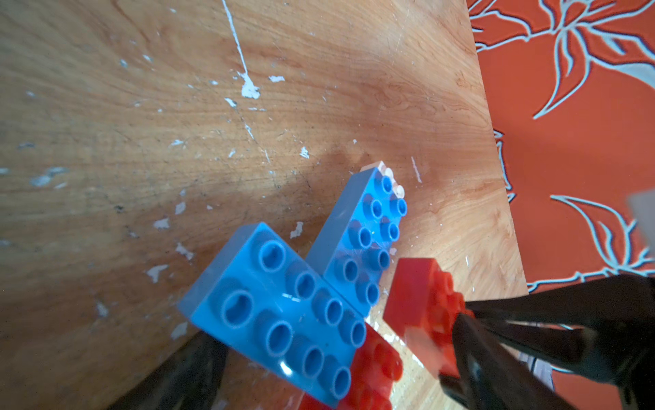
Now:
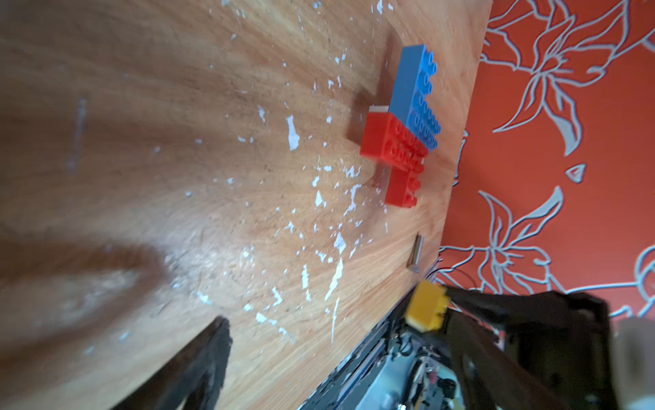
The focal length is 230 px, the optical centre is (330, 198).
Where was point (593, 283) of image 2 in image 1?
out of view
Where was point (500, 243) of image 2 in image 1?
[622, 258]
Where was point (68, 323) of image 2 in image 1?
out of view
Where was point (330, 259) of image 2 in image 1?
out of view
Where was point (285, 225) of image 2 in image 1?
out of view
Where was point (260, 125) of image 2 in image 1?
out of view
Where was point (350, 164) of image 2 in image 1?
hidden
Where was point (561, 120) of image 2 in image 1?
[629, 65]
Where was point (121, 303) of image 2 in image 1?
out of view
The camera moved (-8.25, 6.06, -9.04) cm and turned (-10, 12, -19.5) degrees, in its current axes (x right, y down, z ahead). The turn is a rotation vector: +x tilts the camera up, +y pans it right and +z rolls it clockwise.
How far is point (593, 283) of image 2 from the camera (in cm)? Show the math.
In image 1: out of view, so can't triangulate
Estimated depth ≈ 52.8 cm
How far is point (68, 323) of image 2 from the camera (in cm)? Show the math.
In image 1: out of view, so can't triangulate
Estimated depth ≈ 8.0 cm
